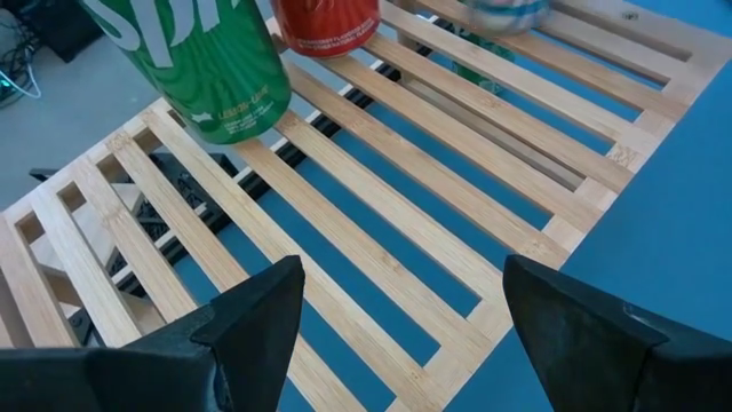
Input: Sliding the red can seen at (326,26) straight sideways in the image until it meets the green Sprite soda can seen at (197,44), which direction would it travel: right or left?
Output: Left.
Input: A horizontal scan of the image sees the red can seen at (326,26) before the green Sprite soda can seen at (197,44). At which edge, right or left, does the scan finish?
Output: Left.
